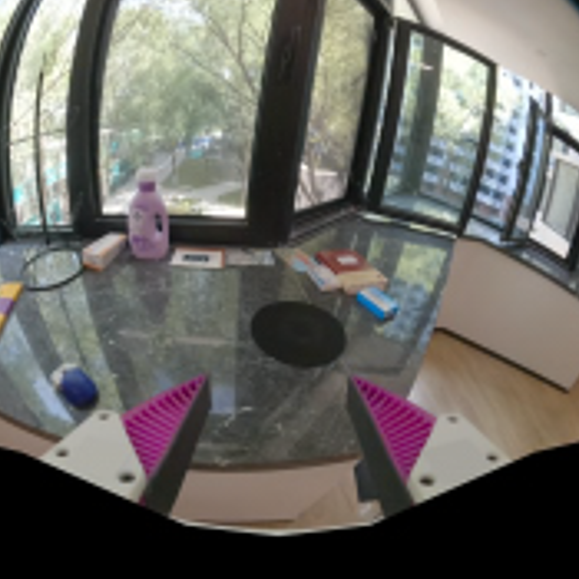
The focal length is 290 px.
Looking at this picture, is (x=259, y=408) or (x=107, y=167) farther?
(x=107, y=167)

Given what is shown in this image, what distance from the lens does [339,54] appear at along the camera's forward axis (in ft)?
2.82

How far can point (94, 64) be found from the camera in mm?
497

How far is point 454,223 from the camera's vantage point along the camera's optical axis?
1.48 m

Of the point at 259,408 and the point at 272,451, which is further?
the point at 259,408

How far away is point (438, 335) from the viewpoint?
7.060 ft

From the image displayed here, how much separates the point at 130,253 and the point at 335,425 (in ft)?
2.54

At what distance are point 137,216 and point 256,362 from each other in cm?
53.3

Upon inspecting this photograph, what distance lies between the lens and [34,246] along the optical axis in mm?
748

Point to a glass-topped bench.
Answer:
(223, 319)

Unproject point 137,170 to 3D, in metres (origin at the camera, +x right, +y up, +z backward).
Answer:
(-0.494, 0.383, -0.790)

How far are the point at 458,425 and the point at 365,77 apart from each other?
150.9 centimetres

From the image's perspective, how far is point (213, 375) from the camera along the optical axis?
51.2cm

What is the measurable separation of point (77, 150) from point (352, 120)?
1169 mm

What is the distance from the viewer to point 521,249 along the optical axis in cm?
166.0

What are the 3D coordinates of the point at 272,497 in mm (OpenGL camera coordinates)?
(-28, -413, -459)

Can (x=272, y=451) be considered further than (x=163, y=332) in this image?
No

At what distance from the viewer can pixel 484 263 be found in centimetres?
175.4
